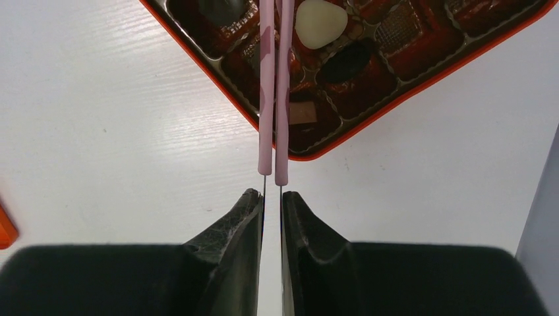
From the viewpoint of this photo, the point at (204,143) is 26.8 cm away.
The camera is separated from the orange box located at (218,73) by 17.9 cm.
The brown square located at (302,114) has a depth from the camera of 20.5 cm.
Along the camera's viewing axis, the point at (117,158) is 27.9 cm out.
Relative to the camera, the point at (471,37) sits at a depth of 17.5 cm.
The point at (309,185) appears at a camera distance of 29.2 cm.
Looking at the point at (18,212) and the point at (454,255), what sits nearer the lens is the point at (454,255).
The range from the camera to the point at (141,243) is 34.0 cm.
